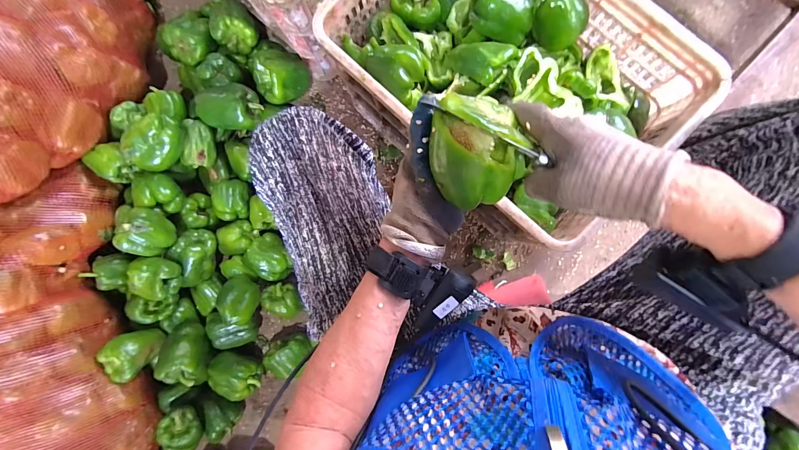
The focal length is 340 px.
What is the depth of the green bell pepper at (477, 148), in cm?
28.7
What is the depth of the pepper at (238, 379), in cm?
73.4
